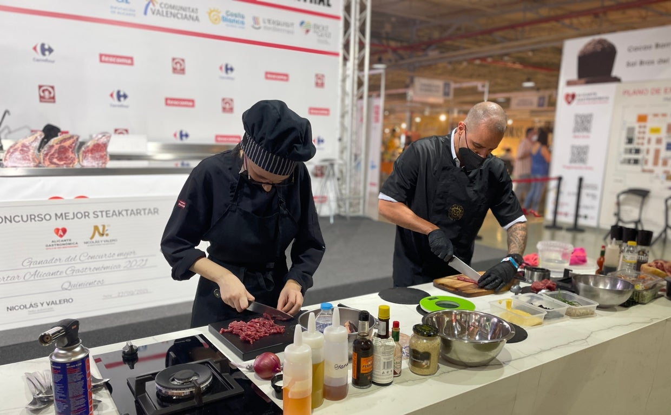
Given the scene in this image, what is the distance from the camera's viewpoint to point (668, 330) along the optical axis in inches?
77.6

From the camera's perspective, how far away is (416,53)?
1182cm

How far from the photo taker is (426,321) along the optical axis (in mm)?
1561

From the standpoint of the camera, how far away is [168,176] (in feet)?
12.6

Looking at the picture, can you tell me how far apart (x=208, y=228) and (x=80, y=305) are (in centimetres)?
222

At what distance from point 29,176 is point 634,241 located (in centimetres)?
415

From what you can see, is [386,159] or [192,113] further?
[386,159]

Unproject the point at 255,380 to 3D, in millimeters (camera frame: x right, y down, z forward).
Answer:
(-234, 504, 1295)

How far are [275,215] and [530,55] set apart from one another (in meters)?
12.5

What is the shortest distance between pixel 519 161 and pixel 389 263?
539 cm

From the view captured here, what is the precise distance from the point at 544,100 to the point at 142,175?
42.9ft

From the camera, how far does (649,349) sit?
6.21 ft

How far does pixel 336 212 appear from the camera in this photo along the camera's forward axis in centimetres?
792

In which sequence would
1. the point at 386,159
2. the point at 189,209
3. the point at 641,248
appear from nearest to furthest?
the point at 189,209
the point at 641,248
the point at 386,159

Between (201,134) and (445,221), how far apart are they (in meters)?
4.13

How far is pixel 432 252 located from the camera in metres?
2.26

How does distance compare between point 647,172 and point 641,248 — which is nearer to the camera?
point 641,248

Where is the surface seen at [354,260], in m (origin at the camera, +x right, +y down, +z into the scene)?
(0.23, 0.64, 5.39)

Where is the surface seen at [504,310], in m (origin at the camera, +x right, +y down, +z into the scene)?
(0.72, 0.44, 1.90)

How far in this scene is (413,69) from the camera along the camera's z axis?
39.0 ft

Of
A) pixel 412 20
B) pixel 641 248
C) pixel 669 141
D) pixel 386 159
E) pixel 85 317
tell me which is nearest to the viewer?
pixel 641 248

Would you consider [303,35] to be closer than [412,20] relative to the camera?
Yes

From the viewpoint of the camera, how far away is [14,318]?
3055 millimetres
